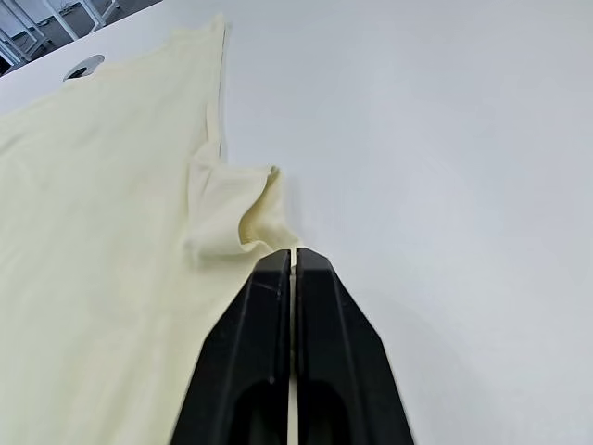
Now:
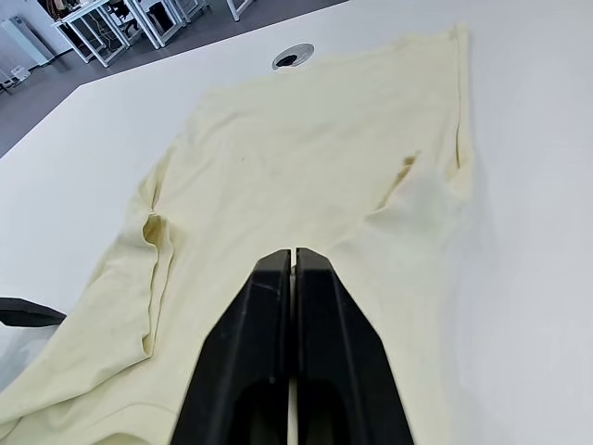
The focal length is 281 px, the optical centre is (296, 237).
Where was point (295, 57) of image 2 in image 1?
[85, 68]
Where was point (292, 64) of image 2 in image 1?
[81, 76]
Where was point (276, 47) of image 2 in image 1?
[69, 63]
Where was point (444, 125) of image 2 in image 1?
[197, 105]
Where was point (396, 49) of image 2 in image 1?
[169, 47]
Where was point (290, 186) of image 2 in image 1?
[57, 194]
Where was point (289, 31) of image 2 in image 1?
[84, 47]
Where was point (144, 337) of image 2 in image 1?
out of view
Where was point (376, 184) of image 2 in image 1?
[135, 170]
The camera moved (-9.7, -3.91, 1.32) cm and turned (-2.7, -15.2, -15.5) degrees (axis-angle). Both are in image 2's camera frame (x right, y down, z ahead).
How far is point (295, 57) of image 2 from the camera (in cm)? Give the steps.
Same point in image 1: (85, 68)
Lens distortion: small
With the camera's turn undone = (85, 68) rotated by (2.7, 15.2, 15.5) degrees = (225, 35)
Parallax in x = 225 - 295 = -70 px
Pixels from centre = 225 - 296 = -71 px
Depth = (focal length * move right - pixels from centre * move ahead) / parallax = (281 * (-9.7) - (-71) * 1.32) / (-70) = (-2725.7 - (-93.72)) / (-70) = -2631.98 / (-70) = 37.6 cm
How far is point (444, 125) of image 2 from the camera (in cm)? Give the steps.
Same point in image 1: (197, 105)
Lens distortion: small
With the camera's turn undone = (197, 105) rotated by (2.7, 15.2, 15.5) degrees = (312, 83)
Parallax in x = 312 - 444 = -132 px
Pixels from centre = 312 - 296 = 16 px
Depth = (focal length * move right - pixels from centre * move ahead) / parallax = (281 * (-9.7) - 16 * 1.32) / (-132) = (-2725.7 - 21.12) / (-132) = -2746.82 / (-132) = 20.8 cm
